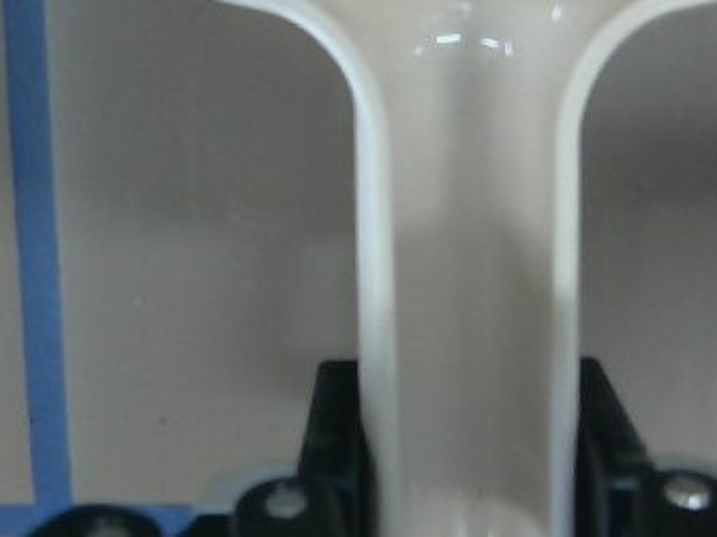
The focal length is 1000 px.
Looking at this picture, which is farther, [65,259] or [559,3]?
[65,259]

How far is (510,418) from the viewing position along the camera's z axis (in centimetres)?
13.8

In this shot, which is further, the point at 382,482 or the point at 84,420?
the point at 84,420

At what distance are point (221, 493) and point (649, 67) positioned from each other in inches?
6.19

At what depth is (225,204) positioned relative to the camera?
0.24 m

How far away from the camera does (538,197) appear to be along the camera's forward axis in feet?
0.43

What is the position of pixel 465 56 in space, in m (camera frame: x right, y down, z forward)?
(0.014, -0.028, 0.131)

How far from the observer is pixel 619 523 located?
120mm

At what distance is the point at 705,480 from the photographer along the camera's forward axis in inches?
4.43

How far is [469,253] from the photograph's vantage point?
0.445 feet

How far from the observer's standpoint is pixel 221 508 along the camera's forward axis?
0.373ft

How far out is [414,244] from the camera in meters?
0.14

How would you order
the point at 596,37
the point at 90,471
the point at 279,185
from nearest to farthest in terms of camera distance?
1. the point at 596,37
2. the point at 279,185
3. the point at 90,471

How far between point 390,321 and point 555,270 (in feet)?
0.07

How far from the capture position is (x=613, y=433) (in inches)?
5.08

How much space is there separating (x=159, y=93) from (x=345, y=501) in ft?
0.45

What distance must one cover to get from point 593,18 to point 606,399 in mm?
52

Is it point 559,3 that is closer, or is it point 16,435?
point 559,3

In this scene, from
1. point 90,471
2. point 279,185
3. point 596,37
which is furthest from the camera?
point 90,471

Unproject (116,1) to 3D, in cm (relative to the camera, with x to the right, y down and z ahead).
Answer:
(-5.6, -6.1, 22.7)

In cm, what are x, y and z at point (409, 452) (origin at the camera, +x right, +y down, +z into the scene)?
(0.7, 2.4, 13.7)

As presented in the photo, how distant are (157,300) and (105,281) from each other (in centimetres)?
1.3

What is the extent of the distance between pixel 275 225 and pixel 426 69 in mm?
114
